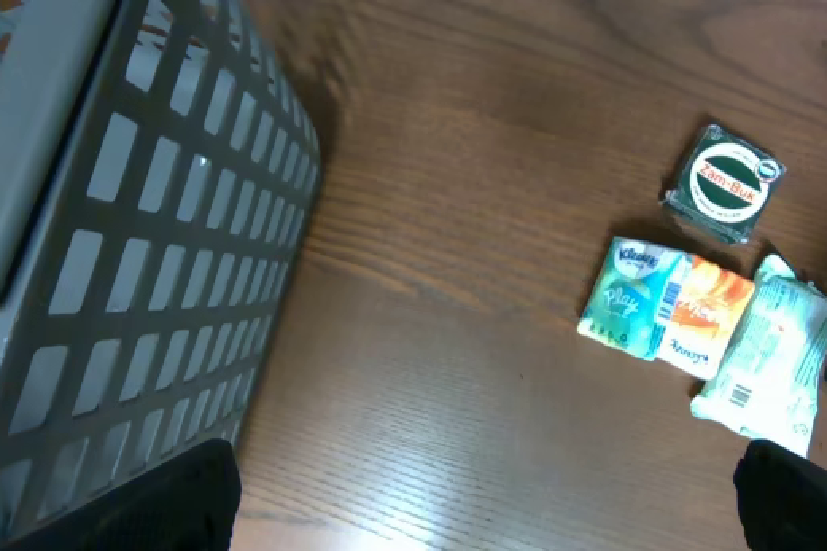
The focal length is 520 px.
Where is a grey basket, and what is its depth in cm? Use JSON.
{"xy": [131, 292], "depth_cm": 18.5}
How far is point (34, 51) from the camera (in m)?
0.13
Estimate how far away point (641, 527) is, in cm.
37.4
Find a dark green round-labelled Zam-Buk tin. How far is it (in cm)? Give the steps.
Pixel: (730, 174)
Edges: (701, 226), (750, 143)
Apparent span = sqrt((750 - 701)^2 + (226 - 143)^2) = 96 px
Physical span: about 6.7 cm
Distance = focal length * physical span / apparent span = 520 * 6.7 / 96 = 36.3 cm
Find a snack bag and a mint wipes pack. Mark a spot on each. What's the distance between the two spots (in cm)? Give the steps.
Snack bag: pixel (718, 292), depth: about 35.1 cm
Mint wipes pack: pixel (643, 273), depth: about 34.2 cm
Gap in the image plane: about 5.5 cm
Depth gap = 35.1 - 34.2 = 0.9 cm
Straight-line distance = sqrt(gap in the image plane^2 + depth gap^2) = sqrt(5.5^2 + 0.9^2) = 5.6 cm
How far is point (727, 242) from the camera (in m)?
0.38
